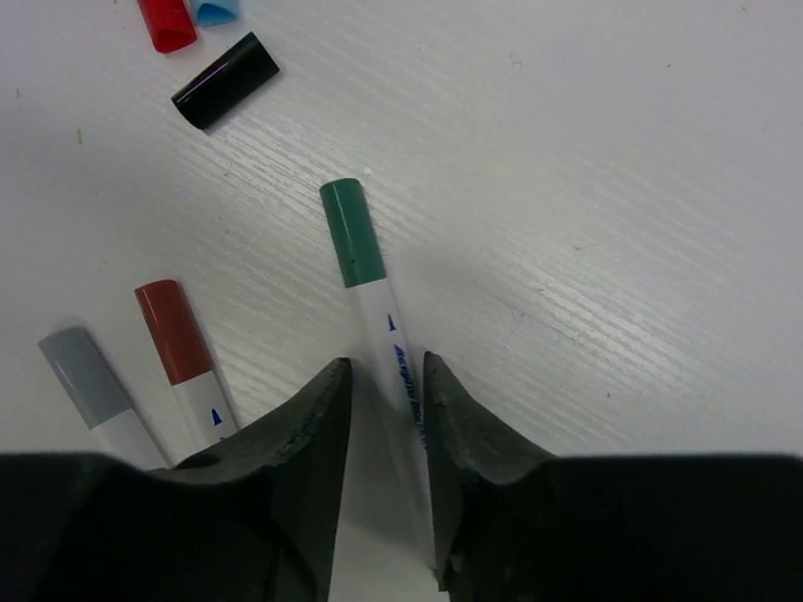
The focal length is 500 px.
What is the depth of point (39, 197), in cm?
14.8
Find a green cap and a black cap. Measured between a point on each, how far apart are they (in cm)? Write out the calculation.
Green cap: pixel (349, 226), depth ~ 14.3 cm
Black cap: pixel (246, 65), depth ~ 13.8 cm
Difference in the image plane ~ 5.3 cm
Depth difference = 14.3 - 13.8 = 0.5 cm
Distance = sqrt(difference in the image plane**2 + depth difference**2) = sqrt(5.3**2 + 0.5**2) = 5.3 cm
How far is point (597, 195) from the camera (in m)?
0.146
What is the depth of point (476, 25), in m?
0.143
